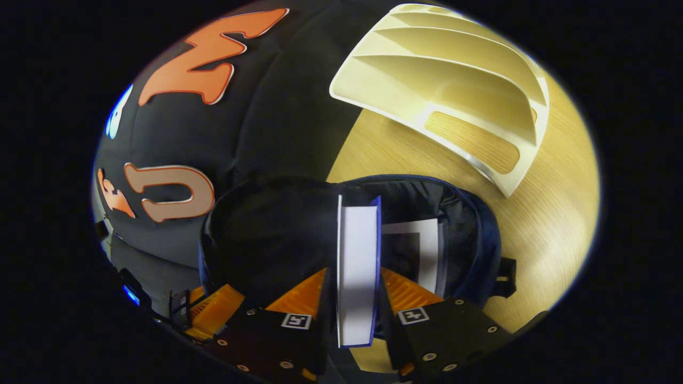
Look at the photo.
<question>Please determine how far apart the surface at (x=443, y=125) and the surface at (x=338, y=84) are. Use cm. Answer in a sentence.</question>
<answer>The distance of the surface at (x=443, y=125) from the surface at (x=338, y=84) is about 17.9 cm.</answer>
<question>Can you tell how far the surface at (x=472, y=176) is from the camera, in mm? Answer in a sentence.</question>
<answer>The surface at (x=472, y=176) is at a depth of 185 mm.</answer>
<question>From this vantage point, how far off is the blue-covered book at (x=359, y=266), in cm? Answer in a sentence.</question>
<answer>Relative to the camera, the blue-covered book at (x=359, y=266) sits at a depth of 11.4 cm.</answer>
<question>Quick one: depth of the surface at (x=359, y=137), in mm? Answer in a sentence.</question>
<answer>Along the camera's viewing axis, the surface at (x=359, y=137) is 446 mm out.</answer>
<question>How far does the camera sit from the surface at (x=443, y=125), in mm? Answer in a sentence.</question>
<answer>From where the picture was taken, the surface at (x=443, y=125) is about 222 mm away.</answer>
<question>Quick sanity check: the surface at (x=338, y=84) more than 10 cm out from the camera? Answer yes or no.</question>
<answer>Yes</answer>
